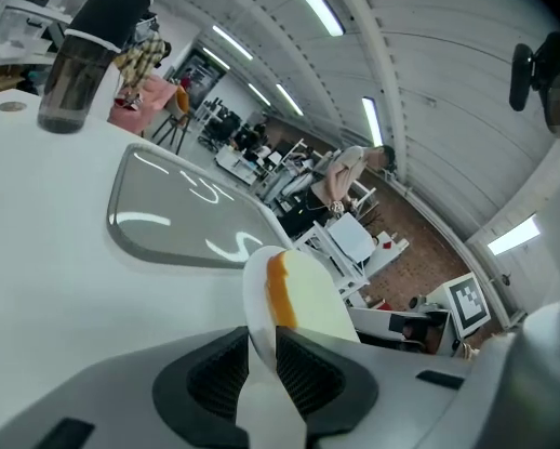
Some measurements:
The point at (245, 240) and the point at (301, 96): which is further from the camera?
the point at (301, 96)
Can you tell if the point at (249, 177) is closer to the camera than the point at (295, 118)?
yes
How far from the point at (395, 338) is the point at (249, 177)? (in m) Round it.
approximately 4.0 metres
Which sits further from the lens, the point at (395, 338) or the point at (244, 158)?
the point at (244, 158)
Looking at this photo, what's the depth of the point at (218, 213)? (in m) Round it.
approximately 0.3 metres
